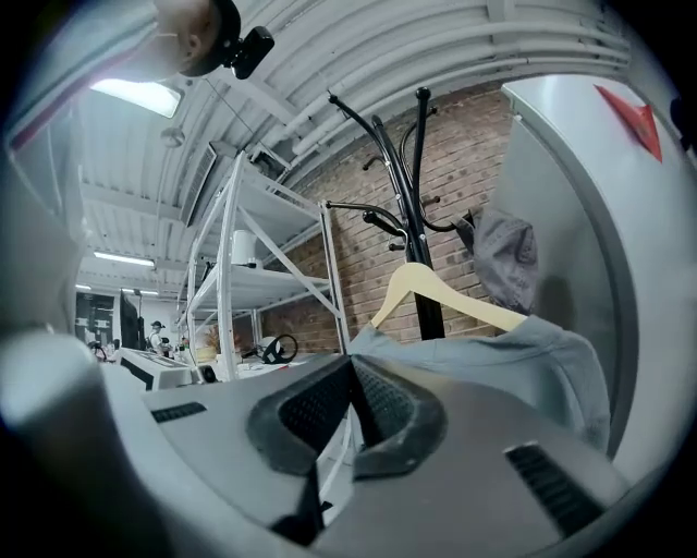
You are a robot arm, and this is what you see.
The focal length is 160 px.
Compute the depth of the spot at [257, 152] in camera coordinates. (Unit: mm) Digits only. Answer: 1041
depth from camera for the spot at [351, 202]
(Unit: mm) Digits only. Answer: 1062
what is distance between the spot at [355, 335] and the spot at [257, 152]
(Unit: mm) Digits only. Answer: 1564
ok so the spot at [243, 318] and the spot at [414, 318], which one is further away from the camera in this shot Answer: spot at [243, 318]
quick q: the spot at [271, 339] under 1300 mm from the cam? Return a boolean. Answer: True
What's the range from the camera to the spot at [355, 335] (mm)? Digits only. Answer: 939
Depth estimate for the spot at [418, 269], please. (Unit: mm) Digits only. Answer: 269
